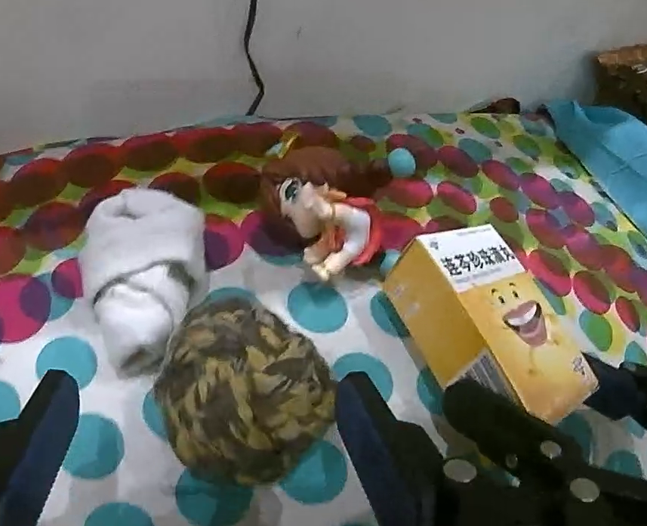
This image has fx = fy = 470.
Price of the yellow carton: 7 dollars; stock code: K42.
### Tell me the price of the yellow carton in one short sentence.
The yellow carton costs 7 dollars.

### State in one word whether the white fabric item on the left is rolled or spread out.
Rolled

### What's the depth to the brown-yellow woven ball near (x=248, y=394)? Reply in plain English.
The camera is 11.0cm from the brown-yellow woven ball near (x=248, y=394).

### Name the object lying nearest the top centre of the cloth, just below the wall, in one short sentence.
It is a small doll with brown hair and a red and white outfit.

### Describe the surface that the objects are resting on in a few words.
A white cloth with colourful polka dots

